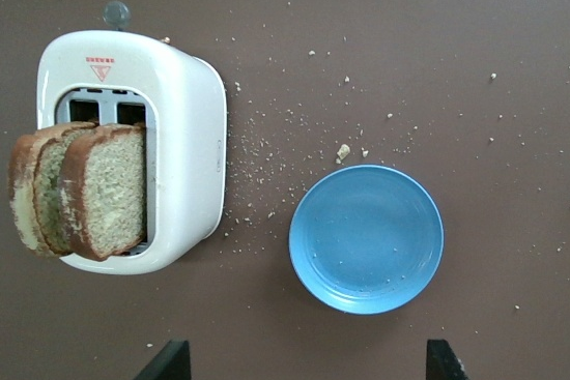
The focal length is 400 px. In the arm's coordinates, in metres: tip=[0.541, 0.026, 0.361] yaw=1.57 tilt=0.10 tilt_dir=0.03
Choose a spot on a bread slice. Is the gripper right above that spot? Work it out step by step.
Bread slice: at (102, 174)
Going straight down, the gripper lands at: (325, 193)
Offset right in the picture ≈ -0.167 m
Offset up in the picture ≈ 0.055 m
Picture right, in the arm's axes = (cos(yaw), sin(yaw)) = (cos(1.57), sin(1.57)) = (0.001, 1.000)
Picture up, in the arm's axes = (-sin(yaw), cos(yaw)) = (-1.000, 0.001)
Move = offset right × picture right + offset up × picture up = -0.167 × (0.001, 1.000) + 0.055 × (-1.000, 0.001) = (-0.055, -0.167) m
Goal = tip + move = (0.541, 0.026) + (-0.055, -0.167) = (0.486, -0.141) m
Length of the move = √((-0.055)² + (-0.167)²) = 0.176 m
Lined up (within 0.02 m)? 0.176 ≥ 0.02, so no
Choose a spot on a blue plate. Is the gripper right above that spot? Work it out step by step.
Blue plate: at (367, 236)
Going straight down, the gripper lands at: (325, 193)
Offset right in the picture ≈ 0.053 m
Offset up in the picture ≈ -0.060 m
Picture right, in the arm's axes = (cos(yaw), sin(yaw)) = (cos(1.57), sin(1.57)) = (0.001, 1.000)
Picture up, in the arm's axes = (-sin(yaw), cos(yaw)) = (-1.000, 0.001)
Move = offset right × picture right + offset up × picture up = 0.053 × (0.001, 1.000) + (-0.060) × (-1.000, 0.001) = (0.060, 0.053) m
Goal = tip + move = (0.541, 0.026) + (0.060, 0.053) = (0.601, 0.079) m
Length of the move = √(0.060² + 0.053²) = 0.080 m
Lined up (within 0.02 m)? 0.080 ≥ 0.02, so no
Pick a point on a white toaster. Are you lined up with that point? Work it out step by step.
White toaster: at (109, 76)
Going straight down, the gripper lands at: (325, 193)
Offset right in the picture ≈ -0.179 m
Offset up in the picture ≈ 0.134 m
Picture right, in the arm's axes = (cos(yaw), sin(yaw)) = (cos(1.57), sin(1.57)) = (0.001, 1.000)
Picture up, in the arm's axes = (-sin(yaw), cos(yaw)) = (-1.000, 0.001)
Move = offset right × picture right + offset up × picture up = -0.179 × (0.001, 1.000) + 0.134 × (-1.000, 0.001) = (-0.134, -0.179) m
Goal = tip + move = (0.541, 0.026) + (-0.134, -0.179) = (0.407, -0.153) m
Length of the move = √((-0.134)² + (-0.179)²) = 0.224 m
Lined up (within 0.02 m)? 0.224 ≥ 0.02, so no
